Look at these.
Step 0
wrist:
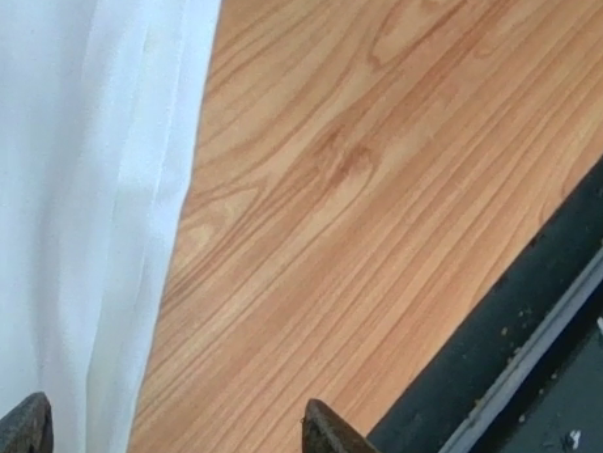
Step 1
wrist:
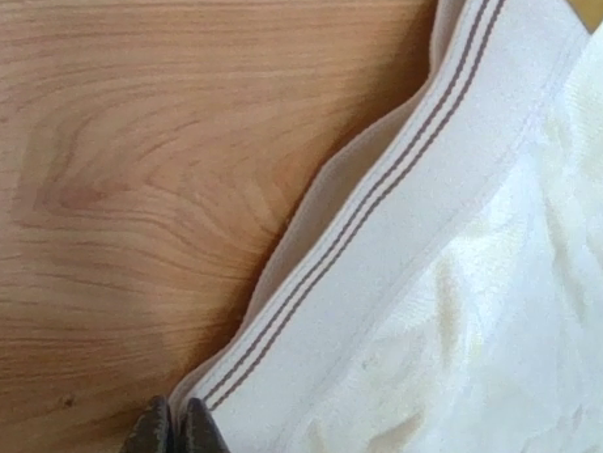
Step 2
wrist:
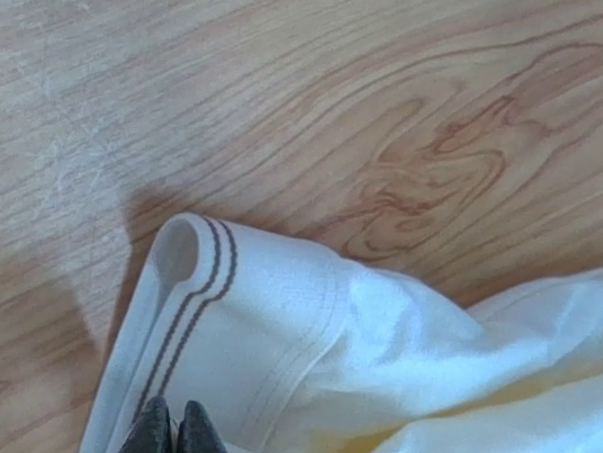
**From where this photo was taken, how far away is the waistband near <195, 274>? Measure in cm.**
16.3 centimeters.

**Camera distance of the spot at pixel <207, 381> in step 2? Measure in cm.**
17.5 centimeters.

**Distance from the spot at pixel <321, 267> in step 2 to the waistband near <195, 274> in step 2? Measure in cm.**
2.9 centimeters.

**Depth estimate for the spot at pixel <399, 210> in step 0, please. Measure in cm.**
23.8 centimeters.

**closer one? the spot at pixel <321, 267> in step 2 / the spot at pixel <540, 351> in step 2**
The spot at pixel <321, 267> in step 2.

